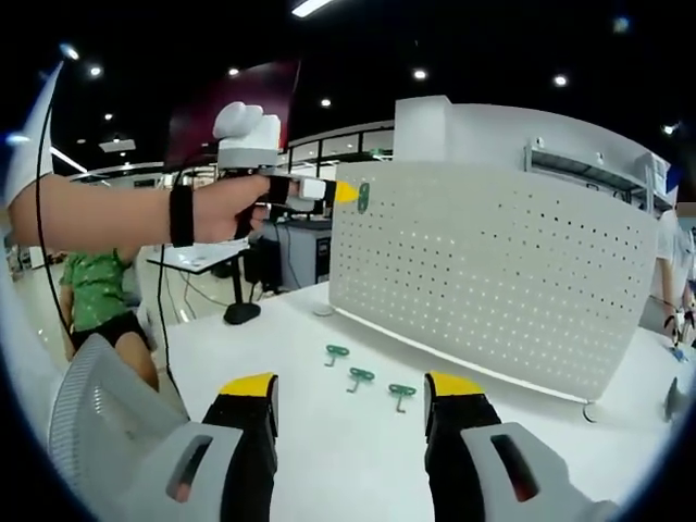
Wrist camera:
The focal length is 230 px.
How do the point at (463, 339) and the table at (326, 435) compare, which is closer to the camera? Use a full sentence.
In this photo, of the point at (463, 339) and the table at (326, 435), the one closer to the camera is the table at (326, 435).
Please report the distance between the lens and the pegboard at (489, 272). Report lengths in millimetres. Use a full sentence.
The distance from the camera to the pegboard at (489, 272) is 339 mm.
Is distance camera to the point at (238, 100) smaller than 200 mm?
no
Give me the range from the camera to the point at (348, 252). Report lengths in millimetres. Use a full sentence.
The range from the camera to the point at (348, 252) is 539 mm.
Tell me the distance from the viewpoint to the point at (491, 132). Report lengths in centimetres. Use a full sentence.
The distance between the lens and the point at (491, 132) is 200.9 cm.
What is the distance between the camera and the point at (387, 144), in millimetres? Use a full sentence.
Measured from the camera, the point at (387, 144) is 3450 mm away.
